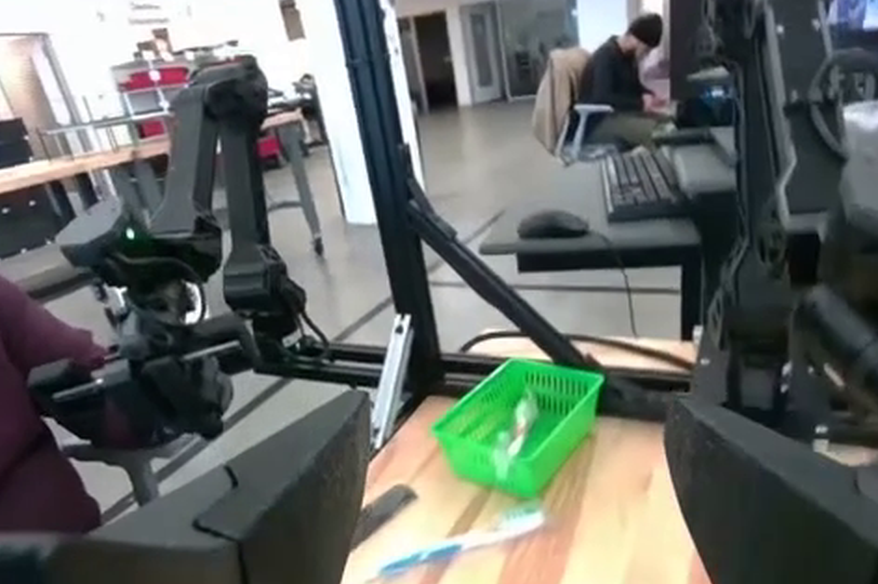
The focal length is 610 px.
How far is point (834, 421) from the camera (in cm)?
54.5
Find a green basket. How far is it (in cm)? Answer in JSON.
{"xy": [480, 415], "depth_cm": 61.8}
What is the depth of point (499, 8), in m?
4.87
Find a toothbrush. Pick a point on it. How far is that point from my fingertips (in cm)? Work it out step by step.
Where the fingertips would meet: at (520, 415), depth ≈ 10.9 cm
Toothbrush: at (521, 521), depth ≈ 50.9 cm
Ahead = object depth - fingertip depth = 50.9 - 10.9 = 40.0 cm
Right of the fingertips ≈ 4.0 cm
Down from the fingertips ≈ 15.8 cm
Total distance = sqrt(ahead^2 + right^2 + down^2) = sqrt(40.0^2 + 4.0^2 + 15.8^2) = 43.2 cm
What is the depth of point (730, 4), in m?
0.48
